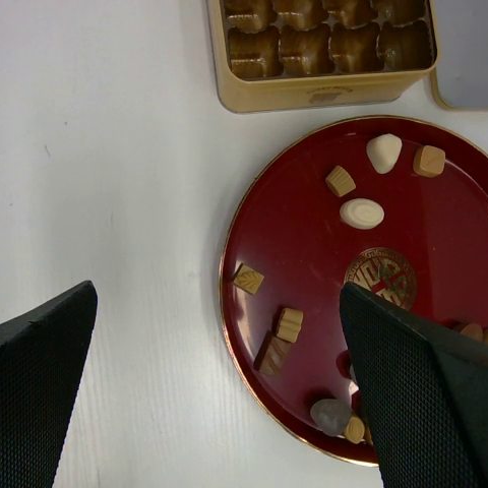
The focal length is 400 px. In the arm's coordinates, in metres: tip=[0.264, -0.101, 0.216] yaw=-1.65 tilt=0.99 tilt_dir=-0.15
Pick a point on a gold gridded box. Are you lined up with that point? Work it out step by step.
Gold gridded box: pixel (283, 92)
Going straight down, the gripper lands at: (197, 292)
Error right in the picture: about 0.068 m
Error up in the picture: about 0.164 m
Picture right, in the arm's axes = (cos(yaw), sin(yaw)) = (cos(-1.65), sin(-1.65)) = (-0.079, -0.997)
Picture up, in the arm's axes = (-sin(yaw), cos(yaw)) = (0.997, -0.079)
Move = error right * picture right + error up * picture up = 0.068 * (-0.079, -0.997) + 0.164 * (0.997, -0.079) = (0.158, -0.081) m
Target = tip + move = (0.264, -0.101) + (0.158, -0.081) = (0.422, -0.182) m
Distance to move = sqrt(0.158^2 + (-0.081)^2) = 0.178 m
Lined up (within 0.02 m)? 0.178 >= 0.02, so no
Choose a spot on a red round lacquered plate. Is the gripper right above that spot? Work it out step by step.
Red round lacquered plate: pixel (460, 244)
Going straight down, the gripper lands at: (197, 292)
Error right in the picture: about 0.246 m
Error up in the picture: about 0.044 m
Picture right, in the arm's axes = (cos(yaw), sin(yaw)) = (cos(-1.65), sin(-1.65)) = (-0.079, -0.997)
Picture up, in the arm's axes = (-sin(yaw), cos(yaw)) = (0.997, -0.079)
Move = error right * picture right + error up * picture up = 0.246 * (-0.079, -0.997) + 0.044 * (0.997, -0.079) = (0.024, -0.249) m
Target = tip + move = (0.264, -0.101) + (0.024, -0.249) = (0.288, -0.350) m
Distance to move = sqrt(0.024^2 + (-0.249)^2) = 0.250 m
Lined up (within 0.02 m)? 0.250 >= 0.02, so no
